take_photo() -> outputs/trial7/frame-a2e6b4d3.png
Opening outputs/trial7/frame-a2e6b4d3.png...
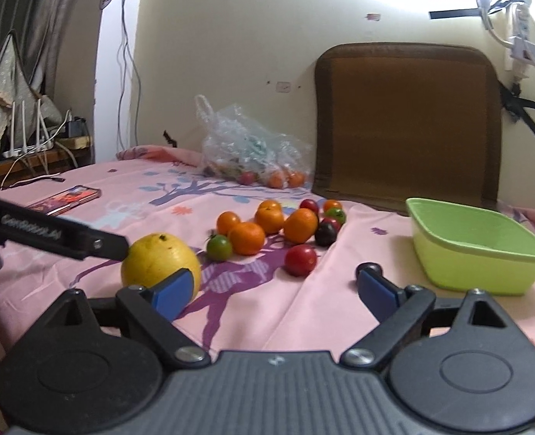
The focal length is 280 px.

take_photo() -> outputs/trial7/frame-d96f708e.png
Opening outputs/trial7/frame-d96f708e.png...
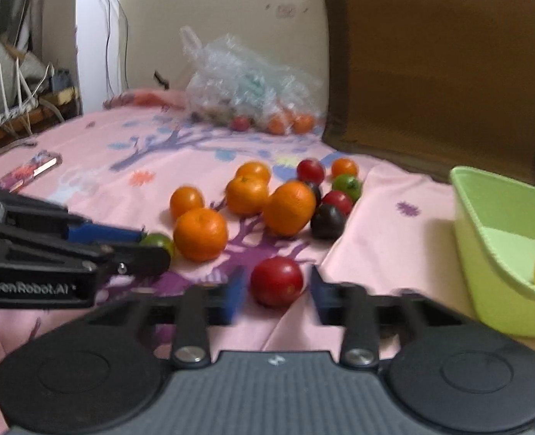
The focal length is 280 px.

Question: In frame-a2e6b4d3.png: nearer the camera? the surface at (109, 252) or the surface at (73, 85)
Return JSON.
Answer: {"estimate": "surface at (109, 252)"}

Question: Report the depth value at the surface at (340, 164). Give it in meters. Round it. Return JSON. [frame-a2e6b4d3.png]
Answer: {"estimate_m": 0.57}

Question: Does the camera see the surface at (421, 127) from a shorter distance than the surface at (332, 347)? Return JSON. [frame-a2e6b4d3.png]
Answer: {"estimate": false}

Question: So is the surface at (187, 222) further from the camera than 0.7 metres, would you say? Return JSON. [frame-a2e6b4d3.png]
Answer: {"estimate": false}

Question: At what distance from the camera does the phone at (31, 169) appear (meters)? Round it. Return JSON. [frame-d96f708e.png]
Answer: {"estimate_m": 0.30}

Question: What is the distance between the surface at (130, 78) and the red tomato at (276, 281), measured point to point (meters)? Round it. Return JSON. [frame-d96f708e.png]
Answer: {"estimate_m": 0.81}

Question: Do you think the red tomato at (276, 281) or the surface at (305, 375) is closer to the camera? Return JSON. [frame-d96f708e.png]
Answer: {"estimate": "surface at (305, 375)"}

